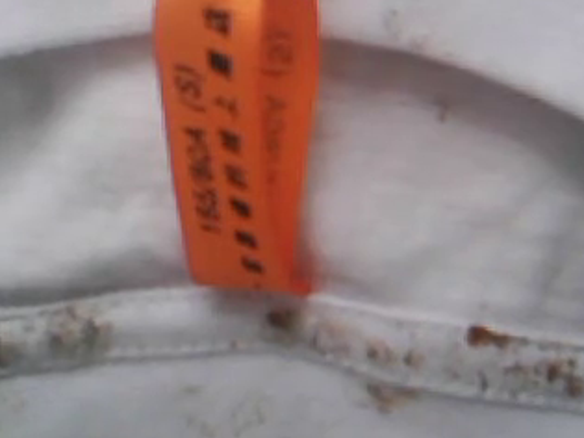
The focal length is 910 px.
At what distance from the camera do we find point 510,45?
106mm

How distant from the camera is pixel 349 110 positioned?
0.365 feet

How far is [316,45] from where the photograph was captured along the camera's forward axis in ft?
0.32

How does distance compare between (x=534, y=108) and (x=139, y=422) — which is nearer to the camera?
(x=534, y=108)

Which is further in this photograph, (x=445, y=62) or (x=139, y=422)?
(x=139, y=422)

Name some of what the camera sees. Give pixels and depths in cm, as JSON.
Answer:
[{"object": "tag", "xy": [240, 115], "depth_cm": 9.3}, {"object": "ribbed collar", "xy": [342, 375], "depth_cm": 12.6}]

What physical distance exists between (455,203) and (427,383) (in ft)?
0.08

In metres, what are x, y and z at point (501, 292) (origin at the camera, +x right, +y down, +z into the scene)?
(0.027, 0.009, 0.119)

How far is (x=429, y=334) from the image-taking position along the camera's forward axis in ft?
0.40

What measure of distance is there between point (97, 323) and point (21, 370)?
0.042ft

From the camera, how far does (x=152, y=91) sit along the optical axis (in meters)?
0.11

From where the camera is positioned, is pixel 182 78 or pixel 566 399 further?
pixel 566 399

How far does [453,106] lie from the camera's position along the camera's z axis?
110 millimetres

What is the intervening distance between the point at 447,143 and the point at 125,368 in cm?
5.4

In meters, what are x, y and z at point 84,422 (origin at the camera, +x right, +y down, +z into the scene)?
(-0.029, 0.028, 0.133)

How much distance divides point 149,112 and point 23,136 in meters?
0.02

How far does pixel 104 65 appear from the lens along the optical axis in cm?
11.0

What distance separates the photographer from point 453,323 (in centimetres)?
12.0
